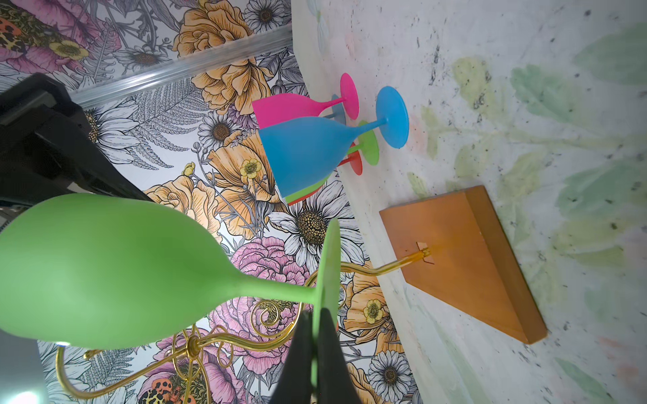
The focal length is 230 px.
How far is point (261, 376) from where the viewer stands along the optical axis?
2.079 ft

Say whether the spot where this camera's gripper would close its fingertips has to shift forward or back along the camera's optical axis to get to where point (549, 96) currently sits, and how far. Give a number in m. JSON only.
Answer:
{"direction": "forward", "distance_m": 0.036}

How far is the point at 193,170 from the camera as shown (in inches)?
27.16

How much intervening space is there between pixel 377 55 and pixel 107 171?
29.1 centimetres

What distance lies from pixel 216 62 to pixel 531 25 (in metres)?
0.79

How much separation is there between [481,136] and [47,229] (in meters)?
0.26

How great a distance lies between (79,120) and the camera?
180 millimetres

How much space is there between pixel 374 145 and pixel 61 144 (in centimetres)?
34.7

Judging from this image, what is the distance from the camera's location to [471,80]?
0.17 m

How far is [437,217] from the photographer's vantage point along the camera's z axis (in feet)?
0.77

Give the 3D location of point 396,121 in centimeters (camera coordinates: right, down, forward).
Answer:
(10.1, -8.6, 28.4)

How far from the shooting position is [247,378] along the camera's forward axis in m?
0.63

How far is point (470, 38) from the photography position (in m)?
0.16

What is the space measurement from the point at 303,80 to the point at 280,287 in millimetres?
751

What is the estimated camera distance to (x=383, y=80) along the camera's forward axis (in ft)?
0.94

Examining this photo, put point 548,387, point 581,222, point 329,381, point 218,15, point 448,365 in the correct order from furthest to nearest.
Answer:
point 218,15, point 448,365, point 548,387, point 581,222, point 329,381

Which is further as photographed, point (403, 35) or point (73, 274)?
point (403, 35)

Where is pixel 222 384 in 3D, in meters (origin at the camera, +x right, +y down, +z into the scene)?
(-0.255, 0.491, 0.627)

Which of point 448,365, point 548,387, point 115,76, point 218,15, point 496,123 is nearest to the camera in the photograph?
point 496,123

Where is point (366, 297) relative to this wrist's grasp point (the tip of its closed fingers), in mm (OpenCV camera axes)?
(152, 232, 577)

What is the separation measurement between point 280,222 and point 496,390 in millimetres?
540

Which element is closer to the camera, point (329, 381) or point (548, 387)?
point (329, 381)

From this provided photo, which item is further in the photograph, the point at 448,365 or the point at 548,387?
the point at 448,365

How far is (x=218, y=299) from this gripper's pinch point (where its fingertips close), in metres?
0.04

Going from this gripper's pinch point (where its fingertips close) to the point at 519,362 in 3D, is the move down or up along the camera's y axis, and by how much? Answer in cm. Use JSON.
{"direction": "down", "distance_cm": 10.0}

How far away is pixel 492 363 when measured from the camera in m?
0.26

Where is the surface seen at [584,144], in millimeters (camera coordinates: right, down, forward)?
(144, -25, 122)
